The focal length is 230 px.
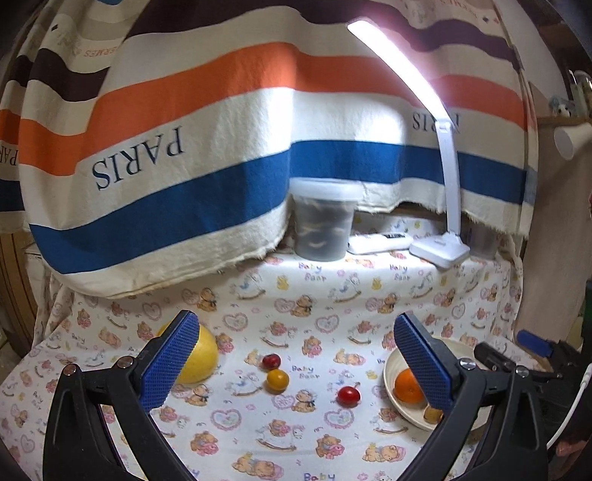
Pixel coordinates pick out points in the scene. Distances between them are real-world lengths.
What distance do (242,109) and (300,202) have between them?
13.9 cm

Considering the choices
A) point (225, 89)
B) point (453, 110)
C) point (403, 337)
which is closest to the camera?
point (403, 337)

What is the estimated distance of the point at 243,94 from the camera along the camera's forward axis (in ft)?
0.697

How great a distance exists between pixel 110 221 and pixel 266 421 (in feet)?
0.978

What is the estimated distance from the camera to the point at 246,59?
0.201 m

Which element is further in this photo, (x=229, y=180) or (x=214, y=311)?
(x=214, y=311)

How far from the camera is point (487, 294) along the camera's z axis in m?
0.342

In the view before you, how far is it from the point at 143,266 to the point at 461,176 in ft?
1.576

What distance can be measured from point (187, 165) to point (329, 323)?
282mm

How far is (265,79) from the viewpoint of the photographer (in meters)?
0.211

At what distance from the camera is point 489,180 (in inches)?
10.85

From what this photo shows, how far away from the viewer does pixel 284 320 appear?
315mm

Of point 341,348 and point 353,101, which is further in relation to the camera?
point 341,348

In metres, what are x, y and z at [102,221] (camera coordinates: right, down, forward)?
(-0.235, -0.024, 0.210)

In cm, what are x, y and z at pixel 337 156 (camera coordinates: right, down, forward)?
(6.5, -13.2, 34.5)

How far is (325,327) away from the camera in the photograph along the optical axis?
12.82 inches

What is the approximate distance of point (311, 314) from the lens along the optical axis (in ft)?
1.039

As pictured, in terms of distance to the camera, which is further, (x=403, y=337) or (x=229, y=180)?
(x=229, y=180)

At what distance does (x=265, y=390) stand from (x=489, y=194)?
0.454 m

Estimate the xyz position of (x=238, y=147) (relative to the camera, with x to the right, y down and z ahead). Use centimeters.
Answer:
(-6.1, -9.9, 22.8)

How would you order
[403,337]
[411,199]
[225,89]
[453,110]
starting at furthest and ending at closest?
[411,199] → [453,110] → [225,89] → [403,337]

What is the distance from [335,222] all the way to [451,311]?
0.289 m

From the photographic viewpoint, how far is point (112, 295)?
0.714 ft
